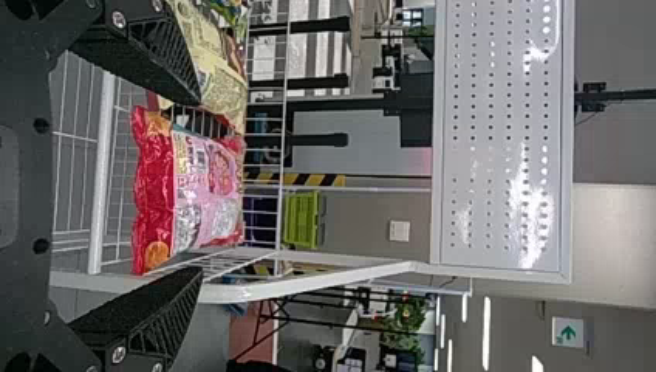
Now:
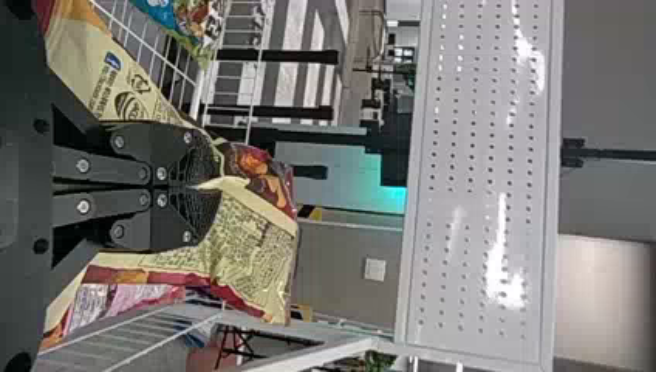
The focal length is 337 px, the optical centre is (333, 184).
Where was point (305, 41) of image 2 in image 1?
[312, 10]
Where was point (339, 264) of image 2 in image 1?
[364, 228]
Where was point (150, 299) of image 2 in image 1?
[221, 239]
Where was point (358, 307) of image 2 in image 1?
hidden
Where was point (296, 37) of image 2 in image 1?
[302, 8]
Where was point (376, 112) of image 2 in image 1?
[388, 80]
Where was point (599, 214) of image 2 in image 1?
[624, 162]
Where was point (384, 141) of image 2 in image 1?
[402, 102]
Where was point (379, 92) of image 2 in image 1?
[390, 59]
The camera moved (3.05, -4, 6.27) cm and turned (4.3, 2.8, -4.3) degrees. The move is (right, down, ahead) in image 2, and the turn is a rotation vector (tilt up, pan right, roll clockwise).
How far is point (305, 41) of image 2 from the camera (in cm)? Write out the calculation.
In image 1: (312, 10)
Lens distortion: small
Corrected for the turn = (312, 10) rotated by (-4.3, -2.8, 4.3) degrees = (308, 39)
Parallax in x = 308 - 305 = 3 px, too small to triangulate
Depth ≈ 373.1 cm
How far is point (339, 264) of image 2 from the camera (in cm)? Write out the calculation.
In image 1: (364, 228)
Lens distortion: small
Corrected for the turn = (364, 228) rotated by (-4.3, -2.8, 4.3) degrees = (343, 255)
Parallax in y = 255 - 264 = -9 px, too small to triangulate
Depth ≈ 212.1 cm
